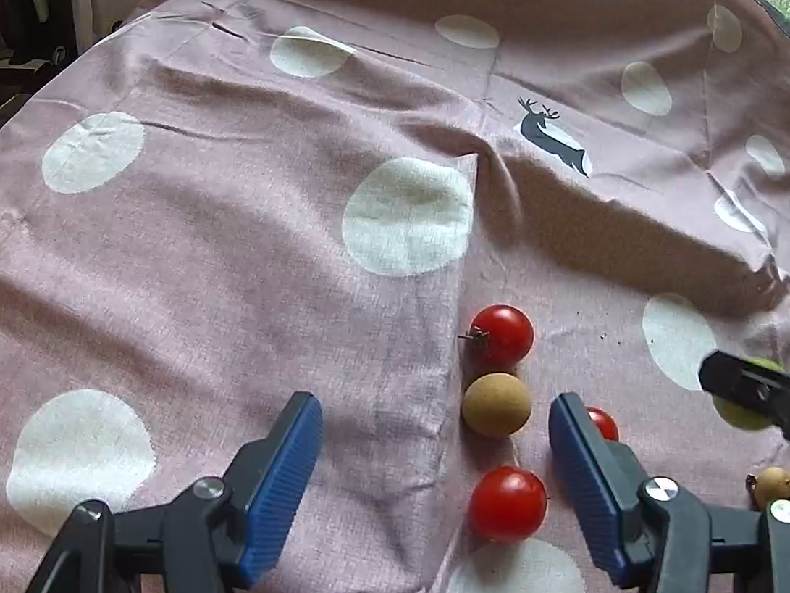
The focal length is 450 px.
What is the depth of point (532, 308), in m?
0.23
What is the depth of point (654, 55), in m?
0.41
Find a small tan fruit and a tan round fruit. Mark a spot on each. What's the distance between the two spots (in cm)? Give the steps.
Small tan fruit: pixel (772, 485), depth ≈ 18.1 cm
Tan round fruit: pixel (497, 402), depth ≈ 17.0 cm
Offset in the image plane ≈ 17.7 cm
Depth offset = 18.1 - 17.0 = 1.1 cm
Distance = √(offset in the image plane² + depth offset²) = √(17.7² + 1.1²) = 17.7 cm
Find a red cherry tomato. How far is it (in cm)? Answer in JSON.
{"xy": [509, 503], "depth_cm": 14.3}
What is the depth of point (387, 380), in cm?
15.7
